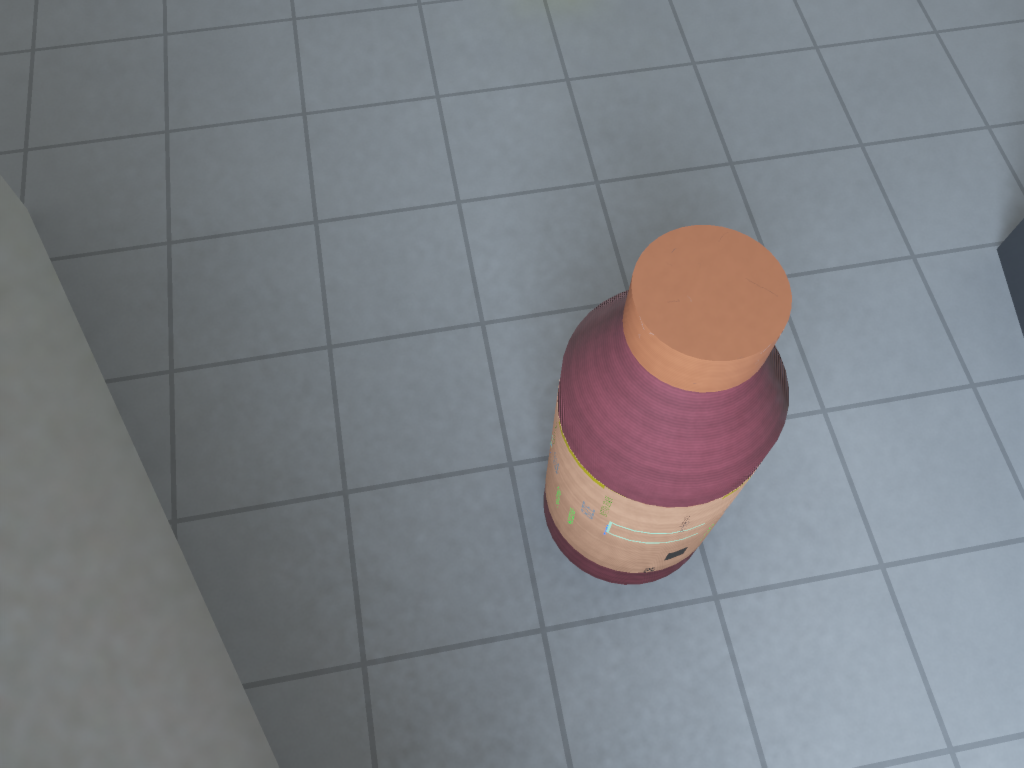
Q: How far would I have to move to get from the bottle seen at 667,404 to the spot at pixel 671,527 in a straight line? Measure in meters. No need to be exact.
A: 0.05 meters
Q: How far away does the bottle seen at 667,404 sit from the point where this was shot? Measure in meters. No need to be exact.
A: 0.17 meters
Q: Estimate how far the spot at pixel 726,237 lies from the spot at pixel 185,111 in the physical scene. Measure in meters. No need to be exact.
A: 0.26 meters
Q: Tell me the distance from the camera to the spot at pixel 185,111. Measure in meters. No need to be exact.
A: 0.35 meters
Q: How distant is the spot at pixel 582,346 from the spot at pixel 996,167? Measure in meters. No need to be exact.
A: 0.24 meters
